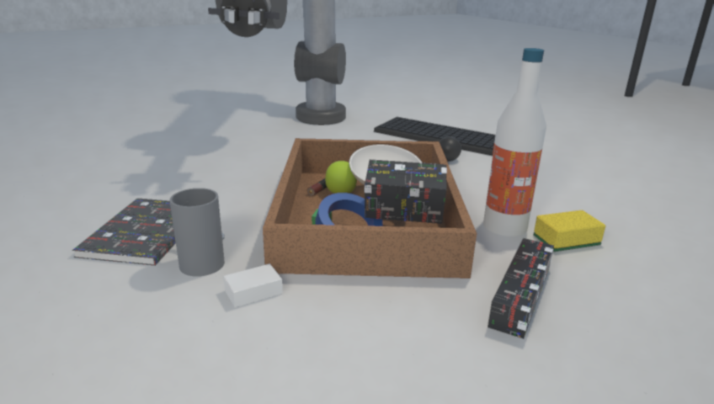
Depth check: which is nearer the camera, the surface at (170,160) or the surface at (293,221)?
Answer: the surface at (293,221)
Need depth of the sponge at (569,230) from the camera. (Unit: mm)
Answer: 830 mm
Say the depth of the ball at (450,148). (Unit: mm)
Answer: 1168 mm
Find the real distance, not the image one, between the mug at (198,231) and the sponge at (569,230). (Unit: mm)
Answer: 566 mm
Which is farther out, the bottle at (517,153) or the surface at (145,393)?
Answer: the bottle at (517,153)
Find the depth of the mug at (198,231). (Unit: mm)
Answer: 723 mm
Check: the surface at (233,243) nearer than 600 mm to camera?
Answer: no
